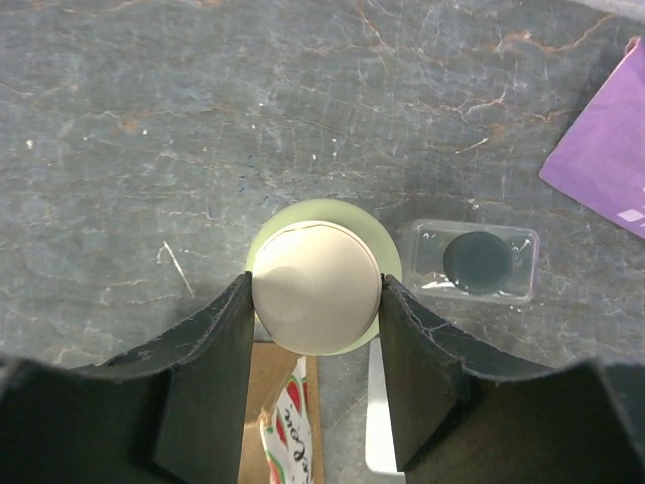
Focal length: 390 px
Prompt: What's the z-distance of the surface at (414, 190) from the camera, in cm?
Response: 39.1

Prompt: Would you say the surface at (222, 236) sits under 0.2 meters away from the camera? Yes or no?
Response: no

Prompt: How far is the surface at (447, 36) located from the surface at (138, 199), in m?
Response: 0.363

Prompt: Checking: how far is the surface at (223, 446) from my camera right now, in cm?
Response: 9.2

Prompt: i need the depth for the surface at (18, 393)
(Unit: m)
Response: 0.035

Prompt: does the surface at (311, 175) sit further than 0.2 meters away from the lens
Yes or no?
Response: yes

